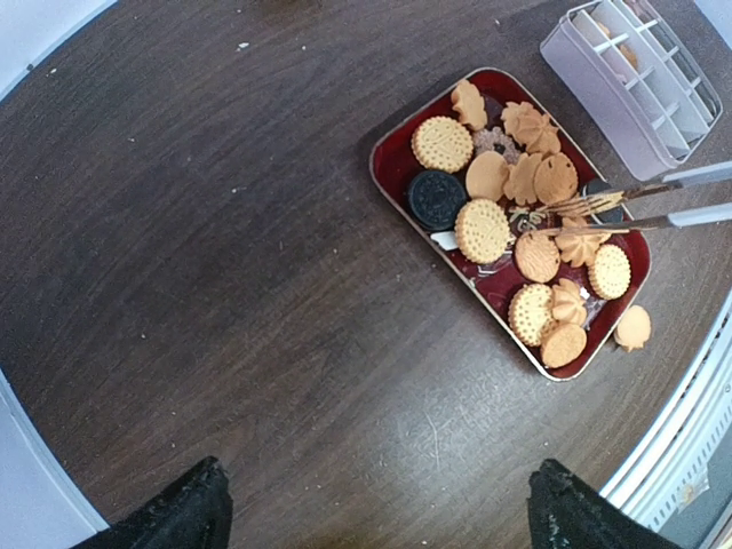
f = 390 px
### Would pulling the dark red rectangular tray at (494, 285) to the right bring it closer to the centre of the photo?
no

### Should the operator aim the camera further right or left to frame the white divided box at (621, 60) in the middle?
right

